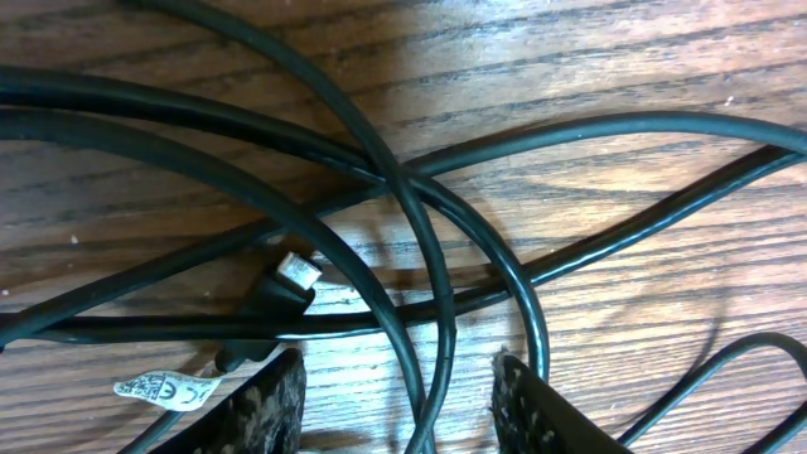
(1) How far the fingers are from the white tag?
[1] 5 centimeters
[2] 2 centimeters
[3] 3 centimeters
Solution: 1
